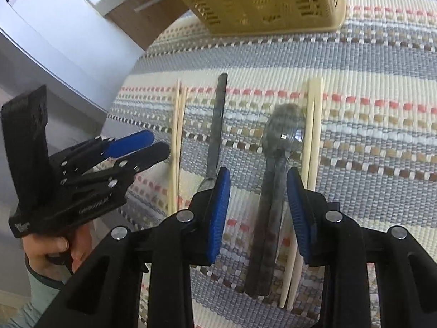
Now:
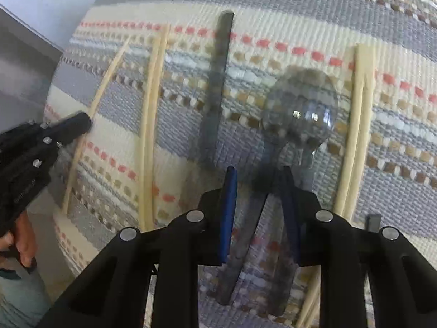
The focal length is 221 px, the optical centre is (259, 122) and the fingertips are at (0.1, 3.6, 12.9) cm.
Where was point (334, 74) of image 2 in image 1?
[294, 103]
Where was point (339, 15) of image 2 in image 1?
[298, 60]
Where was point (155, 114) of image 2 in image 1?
[180, 148]
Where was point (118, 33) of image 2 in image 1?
[152, 95]
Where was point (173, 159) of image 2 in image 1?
[192, 177]
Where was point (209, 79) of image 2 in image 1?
[213, 121]
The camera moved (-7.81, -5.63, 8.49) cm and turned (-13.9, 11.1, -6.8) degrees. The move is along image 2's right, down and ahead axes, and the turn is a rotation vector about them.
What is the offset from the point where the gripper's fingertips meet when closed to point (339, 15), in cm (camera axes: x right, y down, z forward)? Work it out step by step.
In image 1: (298, 60)
Lens distortion: too large to triangulate
Estimated depth ≈ 12.9 cm
Right of the camera ≈ 5.3 cm
Down from the camera ≈ -7.2 cm
From the fingertips = (right, down, depth) − fingertips = (5.3, -7.2, 12.9) − (0.1, 3.6, 12.9) = (5.2, -10.8, 0.0) cm
Between the fingers? no
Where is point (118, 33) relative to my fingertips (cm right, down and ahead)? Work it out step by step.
In image 1: (152, 95)
Lens distortion: too large to triangulate
Estimated depth ≈ 16.7 cm
Right of the camera ≈ -13.5 cm
Down from the camera ≈ -8.6 cm
From the fingertips = (right, down, depth) − fingertips = (-13.5, -8.6, 16.7) − (0.1, 3.6, 12.9) = (-13.6, -12.2, 3.8) cm
Between the fingers? no
